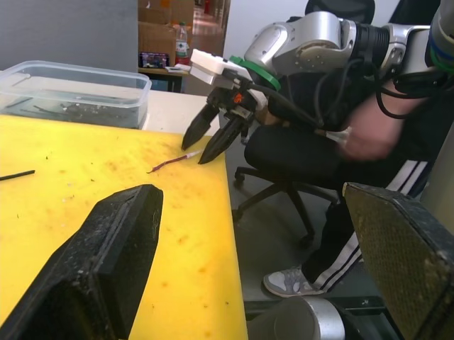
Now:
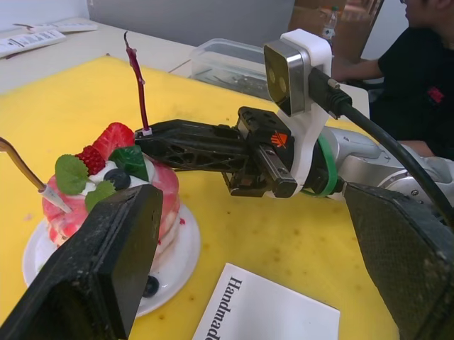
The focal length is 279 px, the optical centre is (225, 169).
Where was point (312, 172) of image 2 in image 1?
hidden
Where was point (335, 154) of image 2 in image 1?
hidden
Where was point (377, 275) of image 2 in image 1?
on the gripper
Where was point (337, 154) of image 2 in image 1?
hidden
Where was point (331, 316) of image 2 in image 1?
out of view
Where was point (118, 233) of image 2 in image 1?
on the gripper
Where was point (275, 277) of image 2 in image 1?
out of view
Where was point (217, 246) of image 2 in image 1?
out of view
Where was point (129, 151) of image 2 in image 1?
out of view
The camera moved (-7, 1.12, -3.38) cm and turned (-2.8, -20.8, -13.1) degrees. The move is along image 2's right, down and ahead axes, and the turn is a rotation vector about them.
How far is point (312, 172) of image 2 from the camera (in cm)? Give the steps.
Match in image 1: hidden, so can't triangulate
Depth by eye ~ 20.8 cm
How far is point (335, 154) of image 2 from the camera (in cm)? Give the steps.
Match in image 1: hidden, so can't triangulate
Depth by eye ~ 21.7 cm
